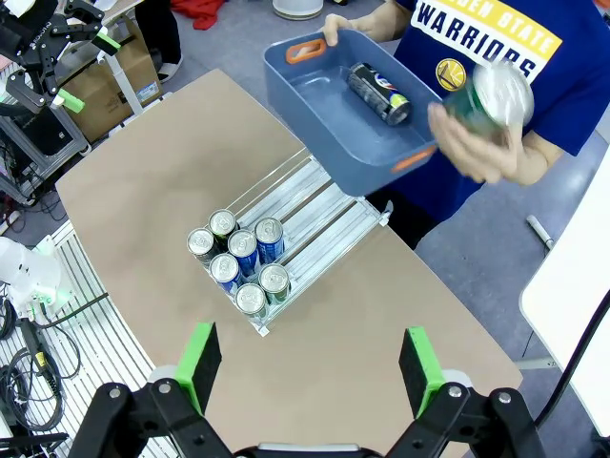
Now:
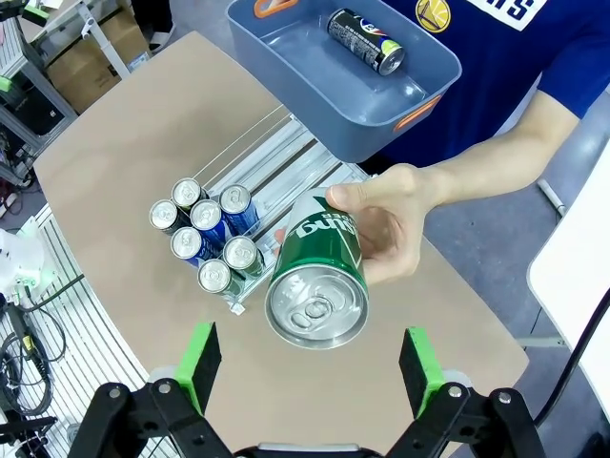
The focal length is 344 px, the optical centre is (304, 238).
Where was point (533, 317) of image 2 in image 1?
[523, 343]
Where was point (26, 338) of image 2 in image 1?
[39, 354]
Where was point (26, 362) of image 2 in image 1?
[36, 377]
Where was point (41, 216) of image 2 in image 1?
[58, 235]
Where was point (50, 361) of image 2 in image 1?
[62, 378]
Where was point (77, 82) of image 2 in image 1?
[87, 106]
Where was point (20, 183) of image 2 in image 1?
[24, 201]
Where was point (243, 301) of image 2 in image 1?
[269, 324]
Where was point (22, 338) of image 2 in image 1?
[34, 354]
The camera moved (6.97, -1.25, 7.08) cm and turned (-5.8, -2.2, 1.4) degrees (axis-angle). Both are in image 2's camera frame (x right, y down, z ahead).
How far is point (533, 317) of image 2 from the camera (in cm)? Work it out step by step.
Match in image 1: (523, 343)
Lens distortion: too large to triangulate
Depth ≈ 150.4 cm
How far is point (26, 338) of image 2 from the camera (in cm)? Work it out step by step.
Match in image 1: (39, 354)
Lens distortion: too large to triangulate
Depth ≈ 69.3 cm
